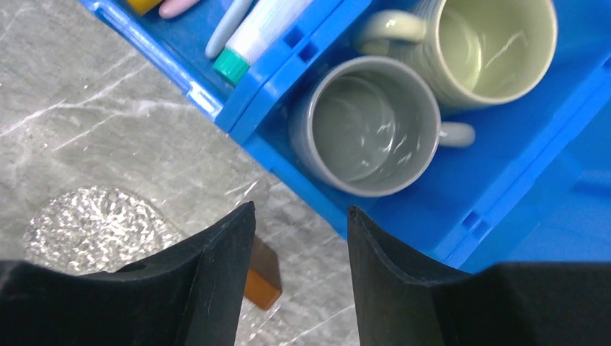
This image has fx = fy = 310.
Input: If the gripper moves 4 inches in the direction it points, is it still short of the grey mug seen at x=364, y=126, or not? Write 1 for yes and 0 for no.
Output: 1
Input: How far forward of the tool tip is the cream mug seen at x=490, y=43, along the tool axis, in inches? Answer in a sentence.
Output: Moving straight along its axis, the tool tip reaches the level of the cream mug seen at x=490, y=43 after 6.8 inches.
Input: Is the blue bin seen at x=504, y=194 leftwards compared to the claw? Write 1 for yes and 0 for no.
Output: 0
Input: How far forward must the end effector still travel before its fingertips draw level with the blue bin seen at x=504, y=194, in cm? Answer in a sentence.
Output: The along-axis distance from the fingertips to the blue bin seen at x=504, y=194 works out to 3.3 centimeters.
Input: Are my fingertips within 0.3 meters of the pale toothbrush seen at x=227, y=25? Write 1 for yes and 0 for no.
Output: 1
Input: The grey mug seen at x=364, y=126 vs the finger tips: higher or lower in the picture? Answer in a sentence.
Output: The grey mug seen at x=364, y=126 is higher in the picture.
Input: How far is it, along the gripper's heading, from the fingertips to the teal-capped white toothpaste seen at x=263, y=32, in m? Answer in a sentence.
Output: The forward distance from the fingertips along the approach axis to the teal-capped white toothpaste seen at x=263, y=32 is 0.152 meters.
